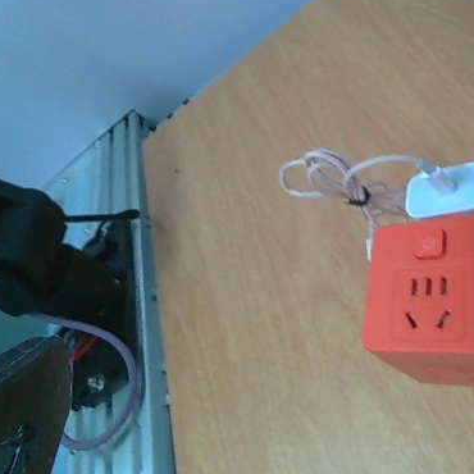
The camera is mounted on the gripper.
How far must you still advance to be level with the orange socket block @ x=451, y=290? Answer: 9.4 cm ahead.
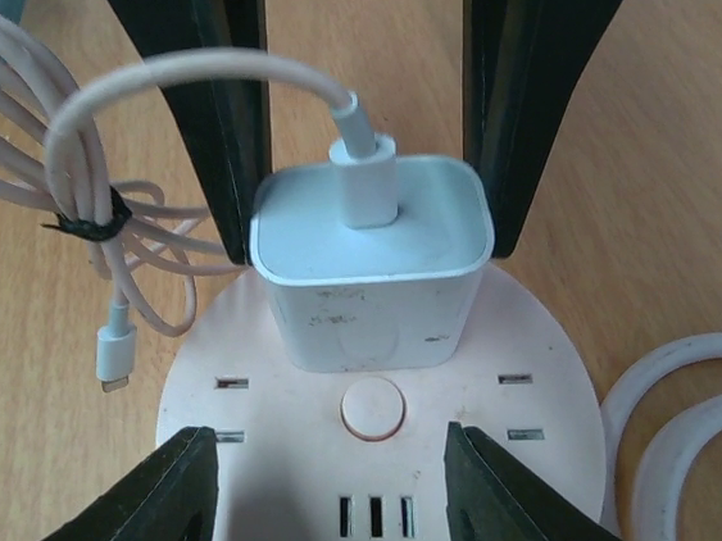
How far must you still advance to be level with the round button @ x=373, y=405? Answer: 1.8 cm ahead.
